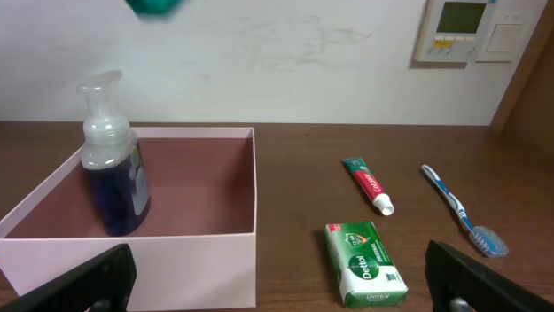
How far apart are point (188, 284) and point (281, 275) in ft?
0.316

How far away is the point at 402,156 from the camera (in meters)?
0.524

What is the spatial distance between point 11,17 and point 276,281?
63.0cm

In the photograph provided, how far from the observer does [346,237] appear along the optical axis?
301mm

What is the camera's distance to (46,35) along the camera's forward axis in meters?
0.511

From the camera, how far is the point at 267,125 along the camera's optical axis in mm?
619

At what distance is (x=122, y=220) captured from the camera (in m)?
0.317

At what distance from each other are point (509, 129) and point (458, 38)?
247mm

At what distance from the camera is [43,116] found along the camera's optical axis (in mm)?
589

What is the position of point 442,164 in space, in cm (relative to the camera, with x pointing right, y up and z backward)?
(29.0, -1.5, -50.5)

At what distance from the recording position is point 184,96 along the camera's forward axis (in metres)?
0.590

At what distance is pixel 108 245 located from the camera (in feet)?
0.667

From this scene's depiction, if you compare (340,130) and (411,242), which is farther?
(340,130)

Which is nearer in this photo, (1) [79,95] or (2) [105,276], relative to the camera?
(2) [105,276]

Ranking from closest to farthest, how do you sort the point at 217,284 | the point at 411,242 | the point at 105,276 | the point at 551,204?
1. the point at 105,276
2. the point at 217,284
3. the point at 411,242
4. the point at 551,204

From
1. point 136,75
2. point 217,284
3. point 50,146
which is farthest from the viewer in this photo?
point 136,75

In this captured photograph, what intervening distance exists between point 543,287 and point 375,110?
42.2 centimetres

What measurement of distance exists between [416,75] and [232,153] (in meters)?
0.449

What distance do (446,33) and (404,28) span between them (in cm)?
8.7

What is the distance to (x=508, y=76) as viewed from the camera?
0.630m

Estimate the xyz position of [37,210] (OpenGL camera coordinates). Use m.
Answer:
(-0.205, -0.047, -0.241)

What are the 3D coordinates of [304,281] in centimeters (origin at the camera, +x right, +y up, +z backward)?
(2.7, -12.4, -28.5)

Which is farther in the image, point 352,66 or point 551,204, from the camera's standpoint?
point 352,66
